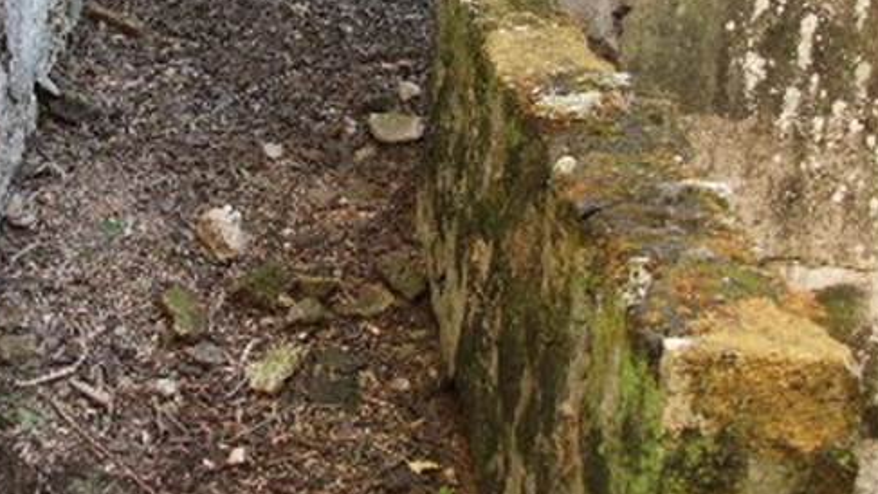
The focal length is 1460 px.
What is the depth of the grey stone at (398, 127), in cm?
423.0
